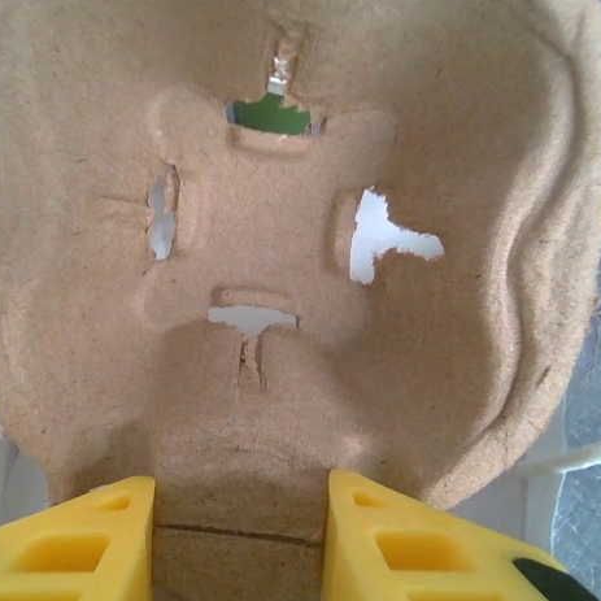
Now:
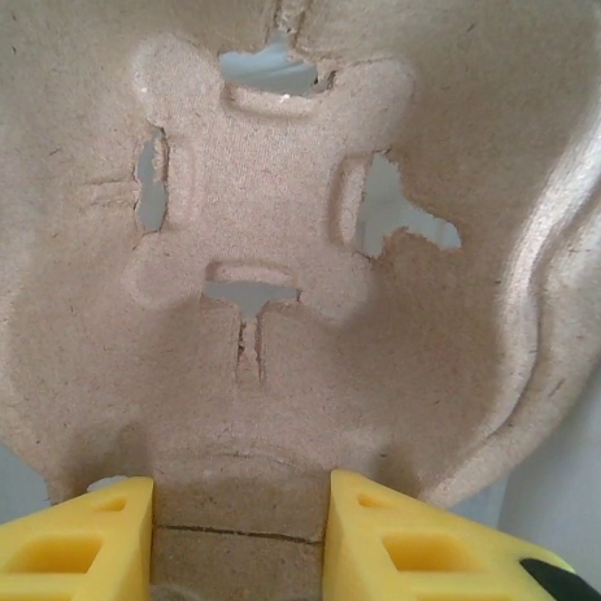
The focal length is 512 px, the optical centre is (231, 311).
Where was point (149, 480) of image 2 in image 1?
moved
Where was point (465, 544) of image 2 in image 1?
on the gripper
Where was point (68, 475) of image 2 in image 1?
moved
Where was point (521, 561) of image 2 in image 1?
on the gripper
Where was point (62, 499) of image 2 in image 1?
on the gripper
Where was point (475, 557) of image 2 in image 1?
on the gripper
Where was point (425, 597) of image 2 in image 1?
on the gripper
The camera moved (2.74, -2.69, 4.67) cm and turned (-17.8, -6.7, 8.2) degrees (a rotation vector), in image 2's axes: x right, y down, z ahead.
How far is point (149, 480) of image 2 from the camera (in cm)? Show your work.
In image 1: it moved, so can't triangulate
Depth: about 8.6 cm
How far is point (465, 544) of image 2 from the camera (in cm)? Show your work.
In image 1: it moves with the camera, so can't triangulate
Depth: about 6.6 cm
